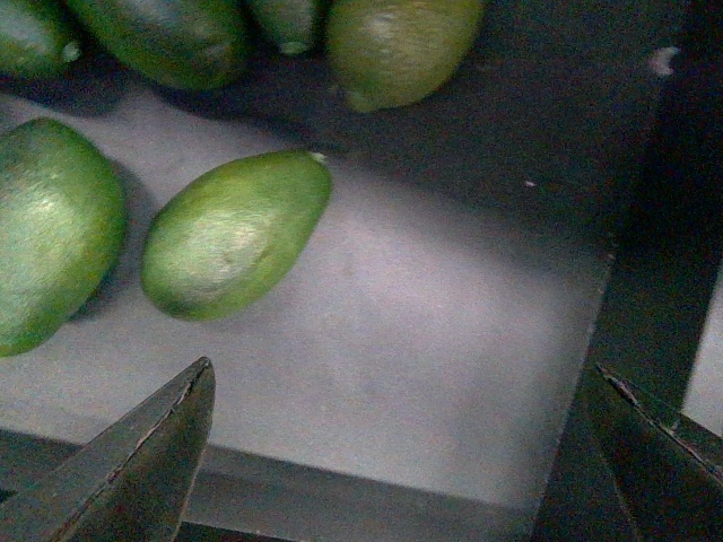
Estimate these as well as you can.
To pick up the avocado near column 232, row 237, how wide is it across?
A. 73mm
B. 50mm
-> B
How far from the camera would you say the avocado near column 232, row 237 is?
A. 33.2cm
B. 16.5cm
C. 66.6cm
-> B
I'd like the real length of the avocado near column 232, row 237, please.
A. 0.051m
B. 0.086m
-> B
